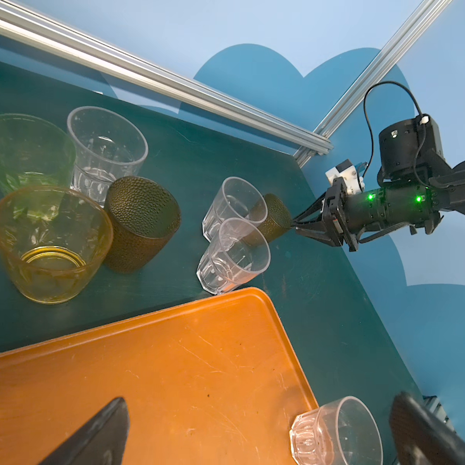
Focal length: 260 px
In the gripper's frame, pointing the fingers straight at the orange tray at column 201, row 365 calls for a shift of 7.0 centimeters to the left and 17.3 centimeters down.
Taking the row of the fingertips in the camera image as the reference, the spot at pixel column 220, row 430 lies below it.
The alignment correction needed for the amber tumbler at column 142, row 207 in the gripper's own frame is 12.0 centimeters to the left and 0.8 centimeters up.
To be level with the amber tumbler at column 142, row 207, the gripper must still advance 20.4 centimeters.
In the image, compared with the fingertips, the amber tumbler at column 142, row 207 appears higher.
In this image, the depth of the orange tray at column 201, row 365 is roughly 32.7 centimeters.
